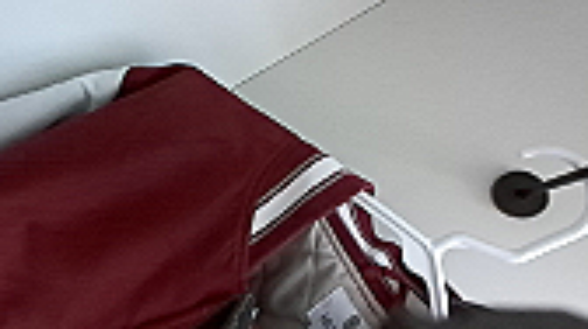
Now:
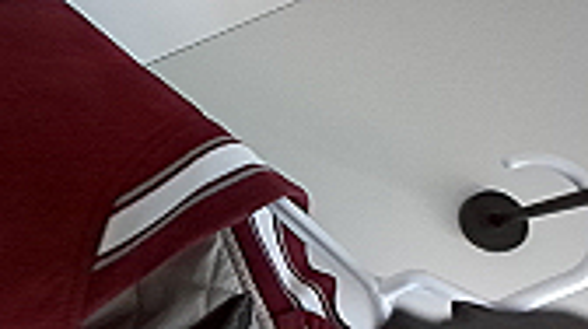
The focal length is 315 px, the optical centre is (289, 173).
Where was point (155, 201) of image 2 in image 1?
[281, 200]
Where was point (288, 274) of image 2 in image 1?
[363, 242]
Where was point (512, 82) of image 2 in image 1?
[535, 75]
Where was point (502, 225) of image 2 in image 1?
[526, 197]
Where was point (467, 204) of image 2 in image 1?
[498, 183]
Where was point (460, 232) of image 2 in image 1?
[491, 204]
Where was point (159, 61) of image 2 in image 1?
[240, 85]
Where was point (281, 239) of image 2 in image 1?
[356, 218]
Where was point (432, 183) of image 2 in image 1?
[467, 167]
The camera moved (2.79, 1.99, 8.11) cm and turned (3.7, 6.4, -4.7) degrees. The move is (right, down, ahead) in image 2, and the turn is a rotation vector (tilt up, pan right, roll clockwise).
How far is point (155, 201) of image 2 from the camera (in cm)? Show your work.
In image 1: (281, 200)
Lens distortion: small
With the camera's turn undone = (281, 200) rotated by (-3.7, -6.4, 4.7) degrees = (242, 219)
Parallax in x = 242 − 155 = 87 px
Pixels from centre = 242 − 289 = -47 px
Depth = (focal length × move right − pixels from centre × move ahead) / parallax = (315 × 2.79 − (-47) × 8.11) / 87 = (878.85 − (-381.17)) / 87 = 1260.02 / 87 = 14.5 cm
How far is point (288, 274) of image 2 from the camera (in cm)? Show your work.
In image 1: (363, 242)
Lens distortion: small
With the camera's turn undone = (363, 242) rotated by (-3.7, -6.4, 4.7) degrees = (321, 267)
Parallax in x = 321 − 288 = 33 px
Pixels from centre = 321 − 289 = 32 px
Depth = (focal length × move right − pixels from centre × move ahead) / parallax = (315 × 2.79 − 32 × 8.11) / 33 = (878.85 − 259.52) / 33 = 619.33 / 33 = 18.8 cm
